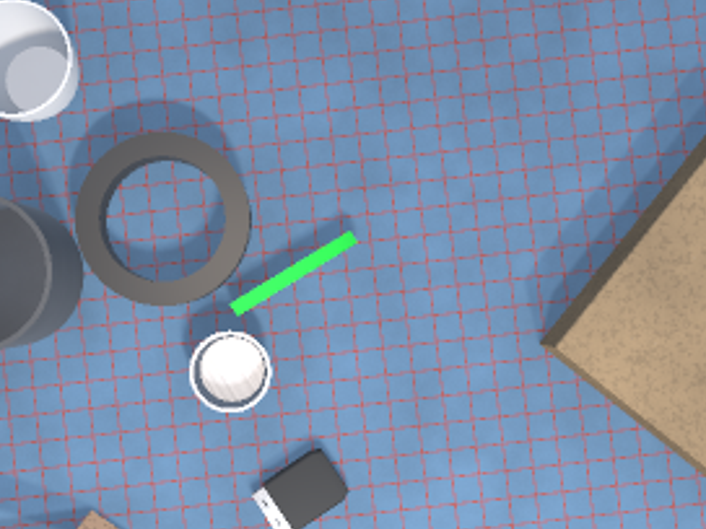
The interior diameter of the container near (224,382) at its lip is 44 mm.
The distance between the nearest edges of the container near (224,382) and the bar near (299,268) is 10 mm.
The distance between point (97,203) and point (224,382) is 134 mm.
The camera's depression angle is 87 deg.
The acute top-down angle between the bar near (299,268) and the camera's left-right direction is 32 deg.
